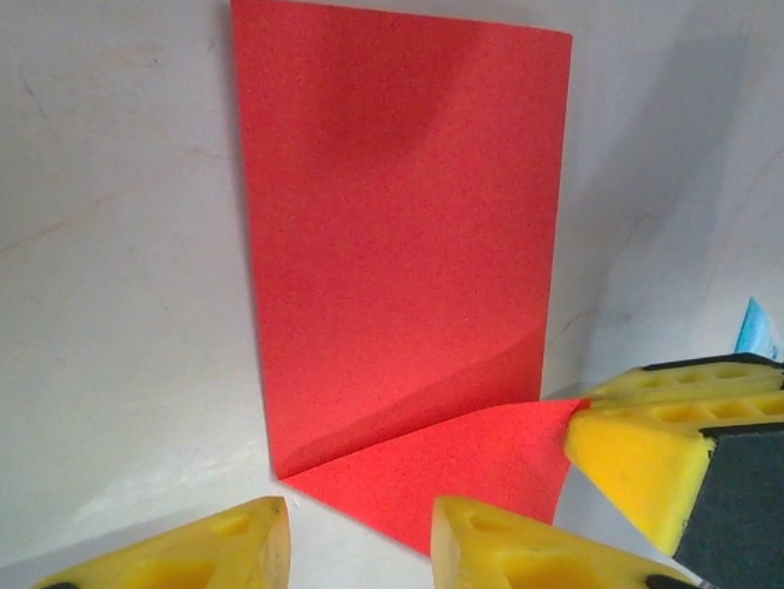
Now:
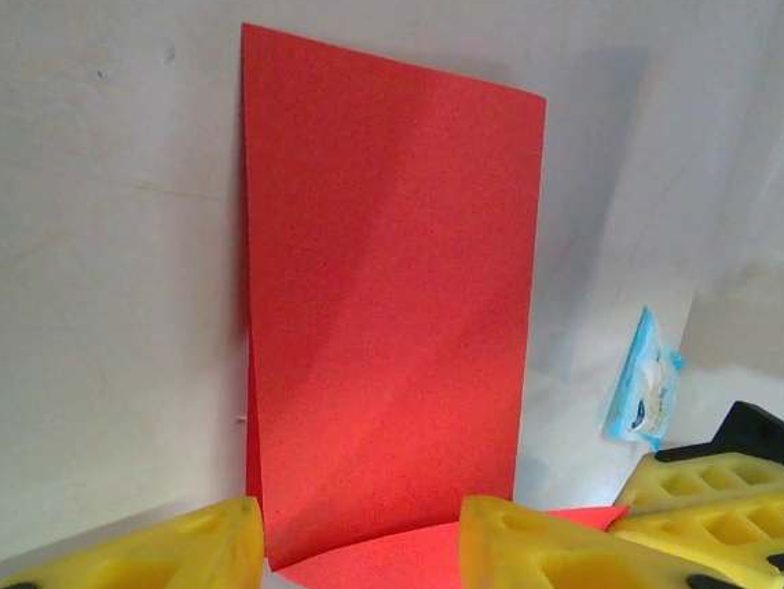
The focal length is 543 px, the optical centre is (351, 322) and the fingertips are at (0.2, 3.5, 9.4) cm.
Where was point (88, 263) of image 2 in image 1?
[152, 211]
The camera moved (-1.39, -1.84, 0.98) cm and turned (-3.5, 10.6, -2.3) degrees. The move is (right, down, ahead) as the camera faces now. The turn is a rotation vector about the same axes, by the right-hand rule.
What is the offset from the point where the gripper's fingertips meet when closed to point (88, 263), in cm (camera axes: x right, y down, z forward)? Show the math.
In image 1: (152, 211)
Lens distortion: small
With the camera's turn undone = (152, 211) rotated by (3.5, -10.6, 2.3) degrees = (30, 153)
Shift in y = 153 - 263 = -110 px
Pixels from centre = 153 - 322 = -169 px
Depth = (focal length × move down - pixels from centre × move ahead) / shift = (543 × (-1.84) - (-169) × 0.98) / (-110) = (-999.12 - (-165.62)) / (-110) = -833.5 / (-110) = 7.6 cm
Right of the camera = (x - centre x) × depth / focal length = (88 - 351) × 7.6 / 543 = -3.7 cm
Down from the camera = (y - centre y) × depth / focal length = (263 - 322) × 7.6 / 543 = -0.8 cm
From the fingertips = (right, down, depth) - fingertips = (-3.7, -0.8, 7.6) - (0.2, 3.5, 9.4) = (-3.9, -4.3, -1.8) cm
Between the fingers? no
